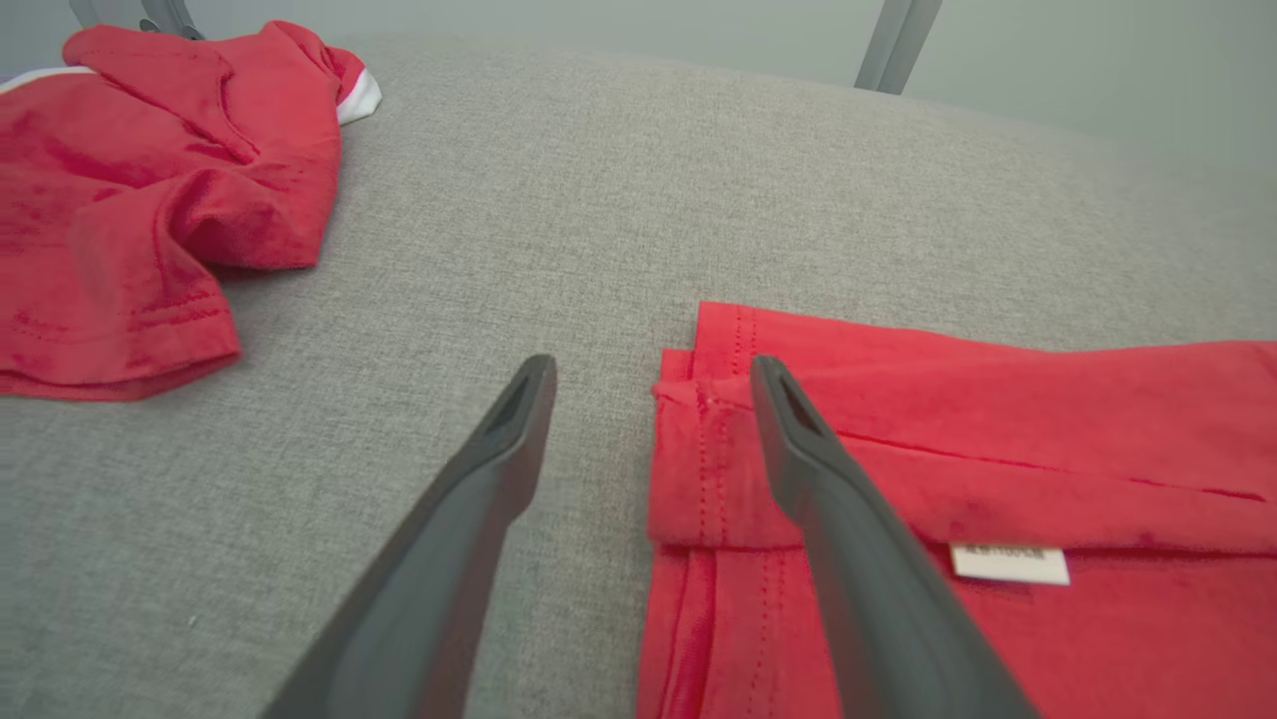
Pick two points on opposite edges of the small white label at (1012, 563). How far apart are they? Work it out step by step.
Actual size ≈ 2.7 cm
Edge pixels: (953, 559), (1066, 567)
Apparent size = √((1066 − 953)² + (567 − 559)²) = 113 px
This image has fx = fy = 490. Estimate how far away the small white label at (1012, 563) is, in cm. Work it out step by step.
Depth = focal length × actual size / apparent size = 490 × 2.7 / 113 = 11.7 cm
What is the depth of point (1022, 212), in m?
0.24
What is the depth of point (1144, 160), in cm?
31.5
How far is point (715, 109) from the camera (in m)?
0.29
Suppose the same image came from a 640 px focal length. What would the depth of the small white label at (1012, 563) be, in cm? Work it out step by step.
Depth = focal length × actual size / apparent size = 640 × 2.7 / 113 = 15.3 cm
